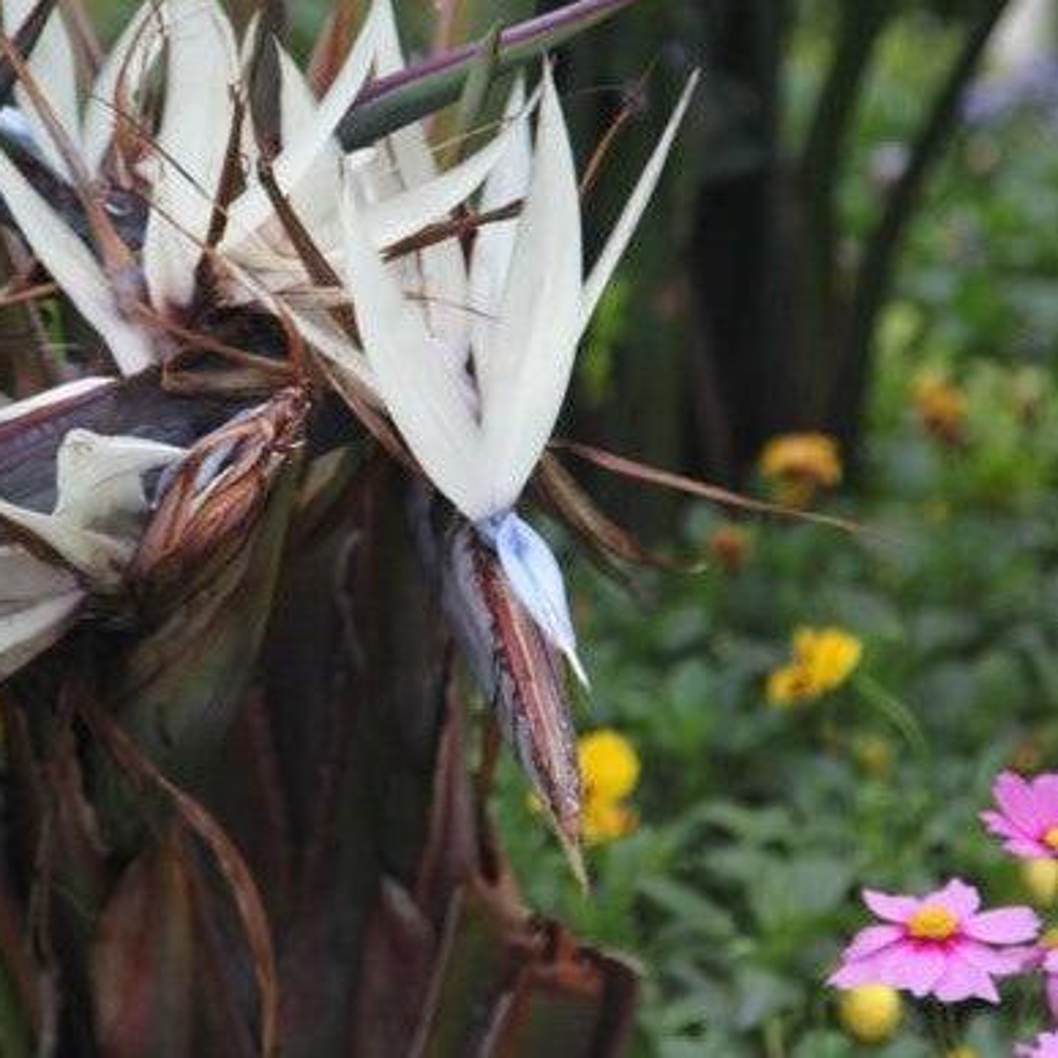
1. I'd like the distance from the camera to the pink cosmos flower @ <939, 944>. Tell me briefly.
About 1.89 m from the camera.
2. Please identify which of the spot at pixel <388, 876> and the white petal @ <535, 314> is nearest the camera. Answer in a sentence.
It's the white petal @ <535, 314>.
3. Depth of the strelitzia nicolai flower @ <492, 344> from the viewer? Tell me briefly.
Around 1.84 m.
